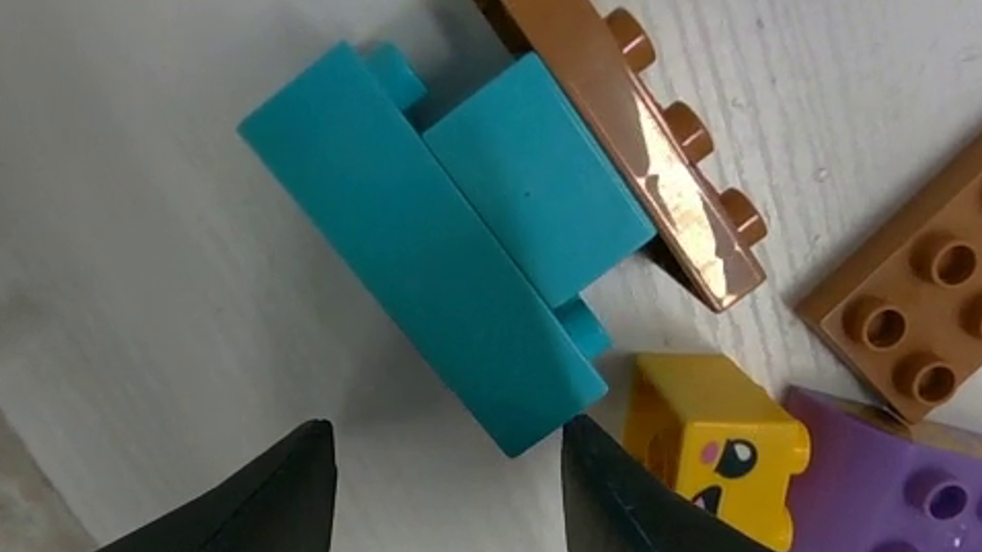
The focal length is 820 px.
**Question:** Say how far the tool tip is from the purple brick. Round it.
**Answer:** 3 inches.

